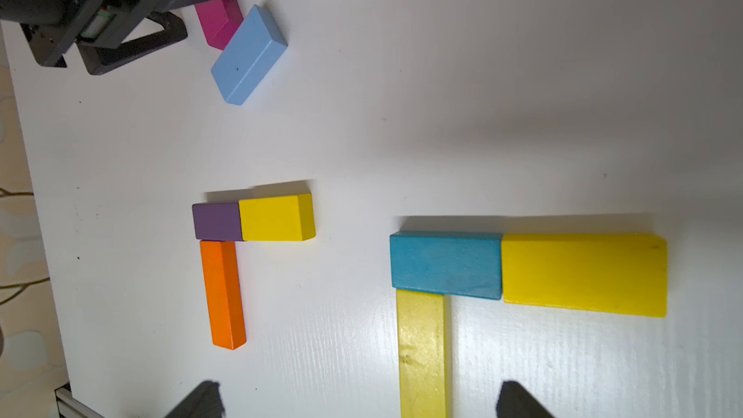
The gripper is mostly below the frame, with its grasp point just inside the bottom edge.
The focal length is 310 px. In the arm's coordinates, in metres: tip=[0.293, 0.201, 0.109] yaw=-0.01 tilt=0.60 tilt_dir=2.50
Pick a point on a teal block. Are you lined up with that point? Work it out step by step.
Teal block: at (440, 263)
Where the gripper would land if lowered vertically: (435, 305)
Error right in the image ≈ 0.002 m
Error up in the image ≈ 0.023 m
Image right, in the arm's axes = (cos(yaw), sin(yaw)) = (cos(-0.01), sin(-0.01)) = (1.000, -0.010)
Image up, in the arm's axes = (-sin(yaw), cos(yaw)) = (0.010, 1.000)
Move = error right × image right + error up × image up = 0.002 × (1.000, -0.010) + 0.023 × (0.010, 1.000) = (0.002, 0.023) m
Goal = tip + move = (0.293, 0.201) + (0.002, 0.023) = (0.295, 0.224) m
Distance to move = √(0.002² + 0.023²) = 0.023 m
Lined up (within 0.02 m)? 0.023 ≥ 0.02, so no
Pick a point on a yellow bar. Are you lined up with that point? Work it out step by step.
Yellow bar: at (424, 333)
Where the gripper would land if lowered vertically: (435, 305)
Error right in the image ≈ -0.007 m
Error up in the image ≈ -0.017 m
Image right, in the arm's axes = (cos(yaw), sin(yaw)) = (cos(-0.01), sin(-0.01)) = (1.000, -0.010)
Image up, in the arm's axes = (-sin(yaw), cos(yaw)) = (0.010, 1.000)
Move = error right × image right + error up × image up = -0.007 × (1.000, -0.010) + (-0.017) × (0.010, 1.000) = (-0.007, -0.017) m
Goal = tip + move = (0.293, 0.201) + (-0.007, -0.017) = (0.286, 0.184) m
Distance to move = √((-0.007)² + (-0.017)²) = 0.018 m
Lined up (within 0.02 m)? 0.018 < 0.02, so yes
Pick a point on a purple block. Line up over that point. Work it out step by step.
Purple block: at (218, 222)
Where the gripper would land if lowered vertically: (435, 305)
Error right in the image ≈ -0.176 m
Error up in the image ≈ 0.032 m
Image right, in the arm's axes = (cos(yaw), sin(yaw)) = (cos(-0.01), sin(-0.01)) = (1.000, -0.010)
Image up, in the arm's axes = (-sin(yaw), cos(yaw)) = (0.010, 1.000)
Move = error right × image right + error up × image up = -0.176 × (1.000, -0.010) + 0.032 × (0.010, 1.000) = (-0.176, 0.034) m
Goal = tip + move = (0.293, 0.201) + (-0.176, 0.034) = (0.117, 0.235) m
Distance to move = √((-0.176)² + 0.034²) = 0.179 m
Already lined up (within 0.02 m)? 0.179 ≥ 0.02, so no
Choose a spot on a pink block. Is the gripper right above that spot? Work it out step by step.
Pink block: at (218, 13)
Where the gripper would land if lowered vertically: (435, 305)
Error right in the image ≈ -0.159 m
Error up in the image ≈ 0.172 m
Image right, in the arm's axes = (cos(yaw), sin(yaw)) = (cos(-0.01), sin(-0.01)) = (1.000, -0.010)
Image up, in the arm's axes = (-sin(yaw), cos(yaw)) = (0.010, 1.000)
Move = error right × image right + error up × image up = -0.159 × (1.000, -0.010) + 0.172 × (0.010, 1.000) = (-0.157, 0.174) m
Goal = tip + move = (0.293, 0.201) + (-0.157, 0.174) = (0.136, 0.375) m
Distance to move = √((-0.157)² + 0.174²) = 0.234 m
Lined up (within 0.02 m)? 0.234 ≥ 0.02, so no
